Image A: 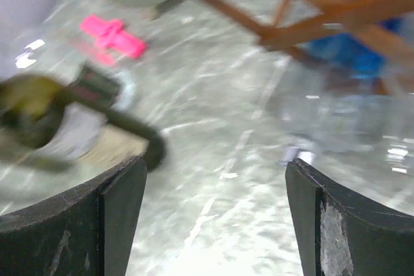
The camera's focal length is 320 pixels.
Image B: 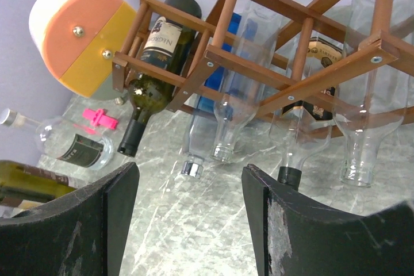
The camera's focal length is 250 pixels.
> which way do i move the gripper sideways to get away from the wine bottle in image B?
Right.
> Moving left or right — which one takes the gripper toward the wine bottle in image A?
Left.
